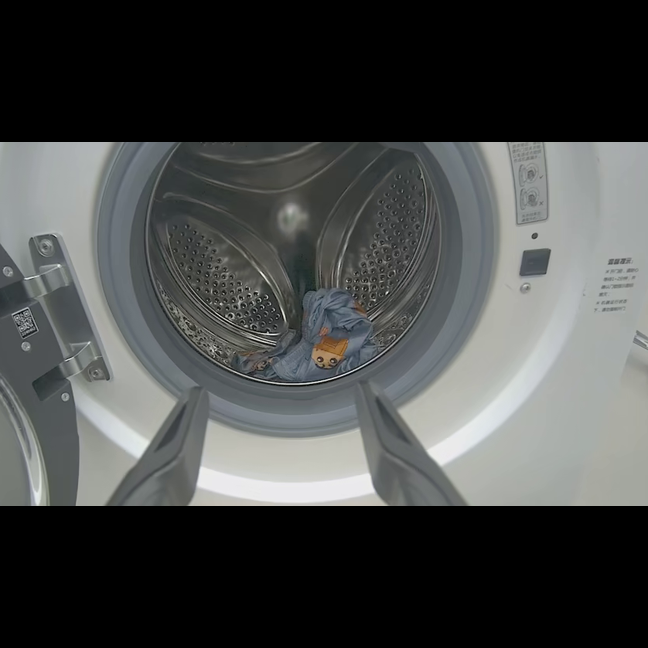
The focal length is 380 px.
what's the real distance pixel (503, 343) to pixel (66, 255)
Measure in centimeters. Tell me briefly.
About 38.5 cm, straight-line.

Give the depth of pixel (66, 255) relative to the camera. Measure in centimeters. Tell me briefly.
About 28.8 cm.

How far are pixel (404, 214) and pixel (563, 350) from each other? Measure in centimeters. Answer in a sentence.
I'd say 36.0 cm.

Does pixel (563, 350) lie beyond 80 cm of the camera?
No

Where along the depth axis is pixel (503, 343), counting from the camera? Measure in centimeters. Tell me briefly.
Estimated at 35.8 cm.

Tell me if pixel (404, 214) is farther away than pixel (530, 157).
Yes

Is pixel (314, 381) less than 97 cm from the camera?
Yes

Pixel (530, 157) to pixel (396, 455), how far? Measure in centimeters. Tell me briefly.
About 29.3 cm, straight-line.

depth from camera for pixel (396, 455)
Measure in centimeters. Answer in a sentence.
It's about 7.9 cm away.

